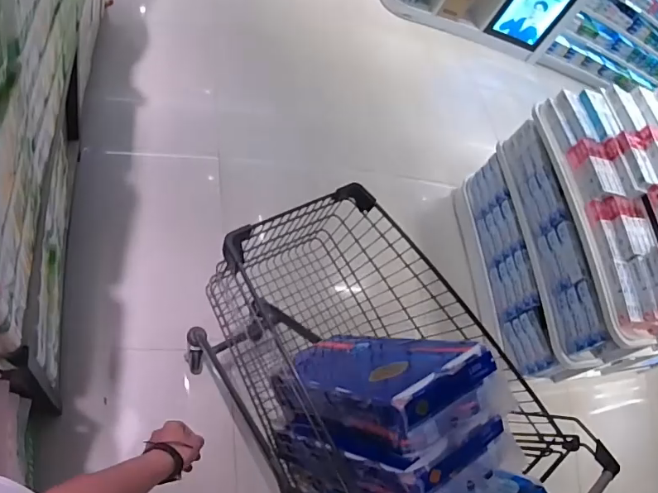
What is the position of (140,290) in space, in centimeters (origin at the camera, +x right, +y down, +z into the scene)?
(-62.4, 14.2, 160.8)

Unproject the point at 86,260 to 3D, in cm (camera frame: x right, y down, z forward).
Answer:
(-80.4, 3.8, 156.5)

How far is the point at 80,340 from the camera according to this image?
1443 millimetres

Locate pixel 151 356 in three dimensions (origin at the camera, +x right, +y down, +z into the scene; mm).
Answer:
(-558, 350, 1523)

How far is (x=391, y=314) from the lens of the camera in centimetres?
121.0

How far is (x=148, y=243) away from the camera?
1.688m

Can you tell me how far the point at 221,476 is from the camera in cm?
145.1

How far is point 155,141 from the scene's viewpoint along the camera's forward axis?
184.1 centimetres

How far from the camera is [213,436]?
1.493 metres

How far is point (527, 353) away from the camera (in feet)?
6.088

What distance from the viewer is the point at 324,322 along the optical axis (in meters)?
1.333

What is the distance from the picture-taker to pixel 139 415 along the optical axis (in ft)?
4.676
